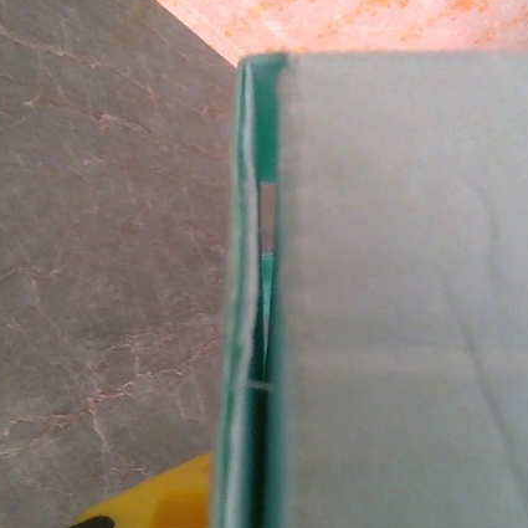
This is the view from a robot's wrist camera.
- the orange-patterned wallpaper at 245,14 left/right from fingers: left 2.3cm
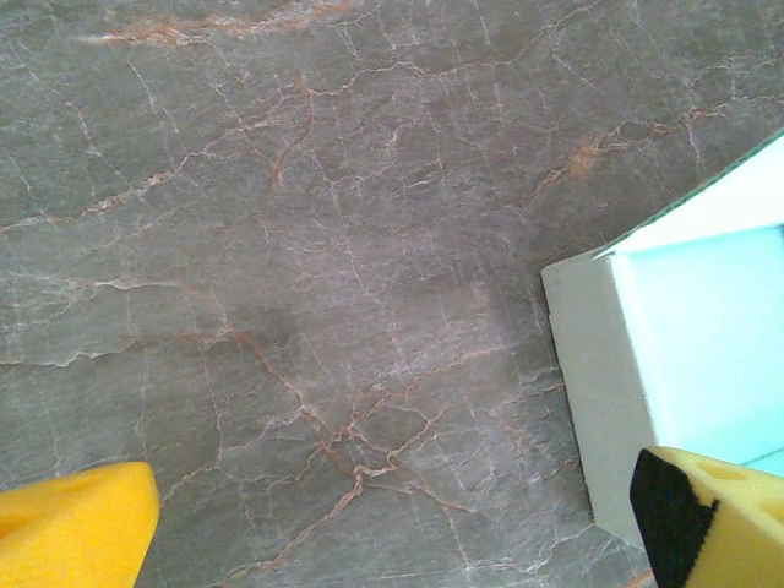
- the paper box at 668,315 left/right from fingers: right 11.6cm
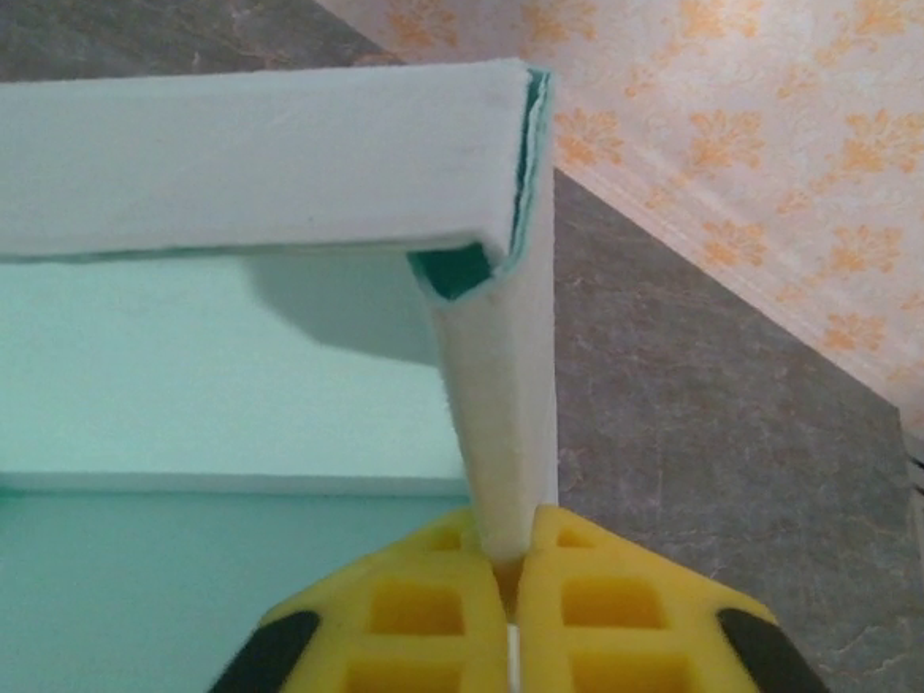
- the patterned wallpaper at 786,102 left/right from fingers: right 17.2cm
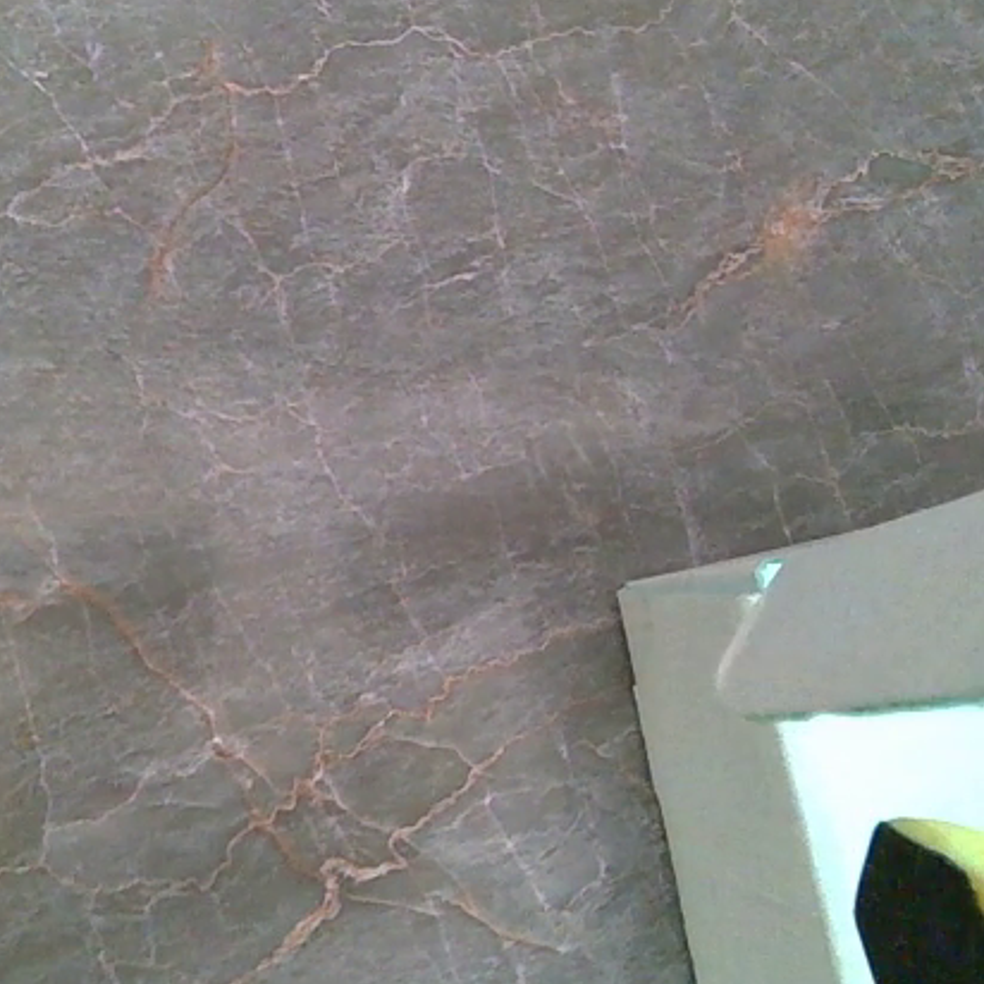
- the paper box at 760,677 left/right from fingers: right 5.4cm
